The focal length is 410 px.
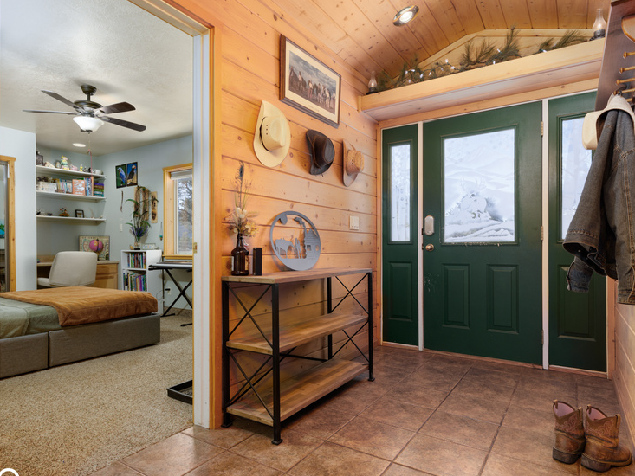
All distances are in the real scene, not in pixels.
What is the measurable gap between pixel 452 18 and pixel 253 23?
1.83 m

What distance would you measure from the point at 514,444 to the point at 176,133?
17.6 feet

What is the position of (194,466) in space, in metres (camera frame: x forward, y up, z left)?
(1.73, -0.99, 0.54)

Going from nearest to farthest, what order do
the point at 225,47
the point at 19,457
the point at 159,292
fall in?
the point at 19,457 < the point at 225,47 < the point at 159,292

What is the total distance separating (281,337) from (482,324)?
211 centimetres

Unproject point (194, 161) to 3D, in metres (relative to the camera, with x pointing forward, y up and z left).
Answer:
(2.22, 0.42, 0.68)

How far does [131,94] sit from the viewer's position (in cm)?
432

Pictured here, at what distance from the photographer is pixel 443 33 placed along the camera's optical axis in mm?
3605

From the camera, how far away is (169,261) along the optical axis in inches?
226

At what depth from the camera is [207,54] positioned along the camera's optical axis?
2141 mm

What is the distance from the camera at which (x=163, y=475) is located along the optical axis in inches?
64.8

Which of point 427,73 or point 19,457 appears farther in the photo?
point 427,73

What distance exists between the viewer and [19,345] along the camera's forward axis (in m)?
2.99

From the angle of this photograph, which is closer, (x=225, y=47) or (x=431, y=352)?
(x=225, y=47)

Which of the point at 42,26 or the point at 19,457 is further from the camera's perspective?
the point at 42,26

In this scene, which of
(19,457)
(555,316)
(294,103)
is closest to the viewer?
(19,457)

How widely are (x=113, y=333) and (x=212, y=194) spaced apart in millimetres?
2275

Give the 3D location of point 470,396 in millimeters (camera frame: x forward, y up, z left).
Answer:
(2636, -1010, -963)

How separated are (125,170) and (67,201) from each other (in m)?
1.12

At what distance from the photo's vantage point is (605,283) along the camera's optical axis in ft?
10.3

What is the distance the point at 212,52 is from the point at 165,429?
1.99 meters

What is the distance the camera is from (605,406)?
8.28ft

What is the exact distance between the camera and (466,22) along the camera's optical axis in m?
3.52
